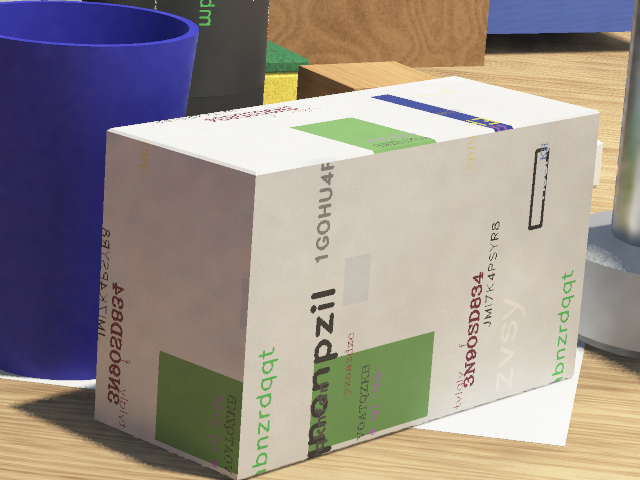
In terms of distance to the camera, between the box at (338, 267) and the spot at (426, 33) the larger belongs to the spot at (426, 33).
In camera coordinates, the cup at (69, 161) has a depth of 0.708m.
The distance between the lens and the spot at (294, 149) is 0.666m.
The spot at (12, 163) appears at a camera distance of 0.712m.
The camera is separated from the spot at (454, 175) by 0.701m.
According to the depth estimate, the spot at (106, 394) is 0.695m from the camera.
